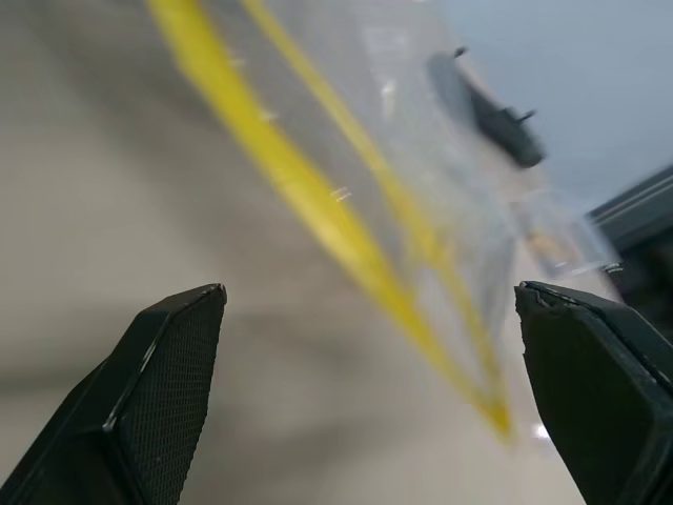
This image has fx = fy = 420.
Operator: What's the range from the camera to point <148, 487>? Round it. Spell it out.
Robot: Six centimetres.
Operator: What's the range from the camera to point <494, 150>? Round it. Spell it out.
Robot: Fifty-six centimetres.
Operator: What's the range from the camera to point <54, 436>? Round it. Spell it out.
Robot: Five centimetres.
